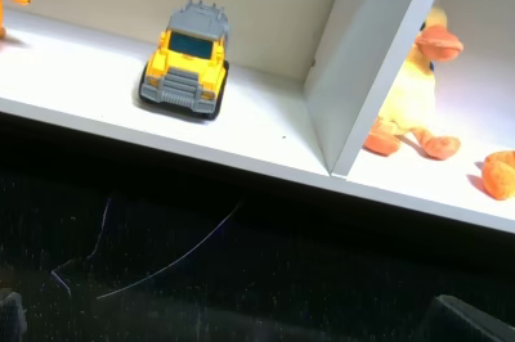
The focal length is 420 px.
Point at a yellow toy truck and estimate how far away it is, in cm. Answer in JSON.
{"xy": [186, 70], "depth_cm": 29.4}
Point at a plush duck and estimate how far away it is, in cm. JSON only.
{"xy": [408, 107], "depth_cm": 34.5}
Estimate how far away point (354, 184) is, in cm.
30.4
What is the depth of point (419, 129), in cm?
36.9
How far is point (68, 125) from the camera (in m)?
0.294
